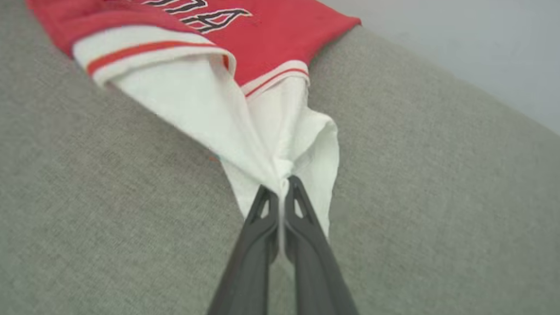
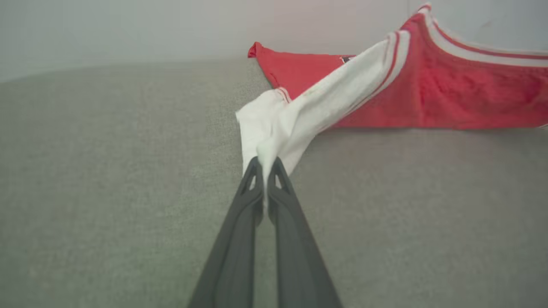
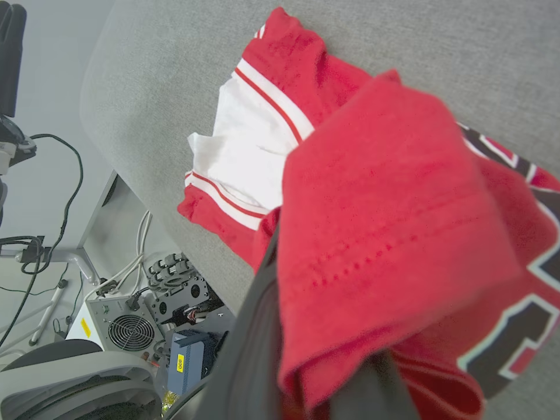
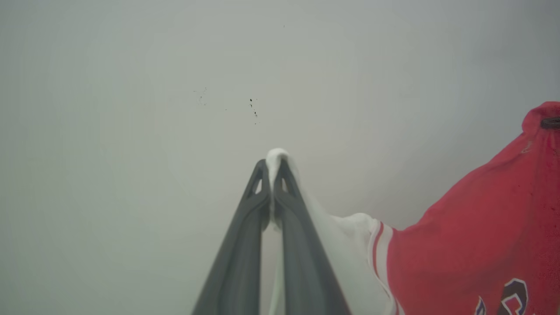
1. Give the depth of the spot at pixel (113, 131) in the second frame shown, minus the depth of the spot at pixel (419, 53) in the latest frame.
-26.6cm.
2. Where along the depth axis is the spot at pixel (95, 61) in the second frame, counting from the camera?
Around 45.6cm.
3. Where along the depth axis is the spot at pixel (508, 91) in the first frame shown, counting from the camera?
Around 41.7cm.
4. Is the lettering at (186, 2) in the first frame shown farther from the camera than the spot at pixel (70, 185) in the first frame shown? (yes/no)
Yes.
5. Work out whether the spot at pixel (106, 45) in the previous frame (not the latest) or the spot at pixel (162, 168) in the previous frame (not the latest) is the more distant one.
The spot at pixel (106, 45) in the previous frame (not the latest).
